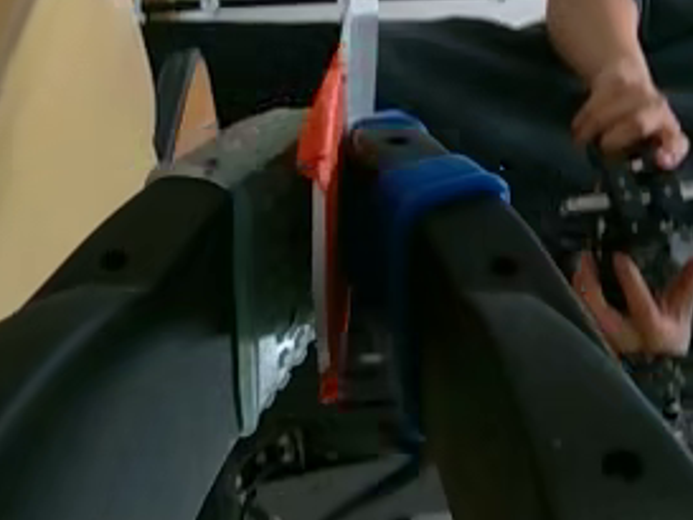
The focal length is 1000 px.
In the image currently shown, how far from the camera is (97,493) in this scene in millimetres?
77

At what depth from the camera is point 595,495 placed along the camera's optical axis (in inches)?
2.46

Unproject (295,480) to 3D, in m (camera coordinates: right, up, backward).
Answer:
(-0.044, -0.198, -0.948)

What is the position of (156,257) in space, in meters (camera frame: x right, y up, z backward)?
(-0.016, 0.000, -0.087)

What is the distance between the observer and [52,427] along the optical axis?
0.071 m

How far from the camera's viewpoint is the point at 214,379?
98mm

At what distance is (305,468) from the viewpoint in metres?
0.934

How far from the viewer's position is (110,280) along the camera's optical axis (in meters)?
0.085

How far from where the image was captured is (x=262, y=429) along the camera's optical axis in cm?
90.3

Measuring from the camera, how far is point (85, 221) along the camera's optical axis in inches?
7.85

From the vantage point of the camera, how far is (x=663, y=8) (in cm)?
102.8

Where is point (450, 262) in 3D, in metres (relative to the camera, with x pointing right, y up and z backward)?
(0.009, 0.000, -0.086)

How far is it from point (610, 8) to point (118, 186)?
0.867 m
